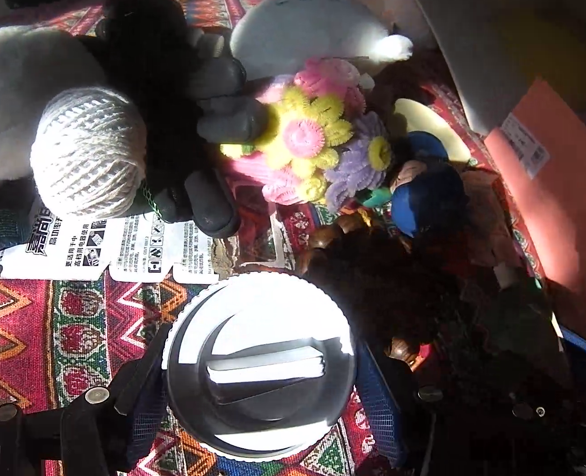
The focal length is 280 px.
Input: Say the depth of the patterned worktop at <43, 331>.
(a) 4.9 centimetres
(b) 10.2 centimetres
Output: b
Input: Compute the depth of the round lid at <260, 362> in camera coordinates.
(a) 17.6 centimetres
(b) 33.1 centimetres
(c) 9.4 centimetres
Output: c
Input: what is distance between the patterned worktop at <43, 331> and the spot at <259, 323>
(a) 12.0 centimetres
(b) 4.0 centimetres
(c) 8.3 centimetres
(d) 5.8 centimetres
Output: a
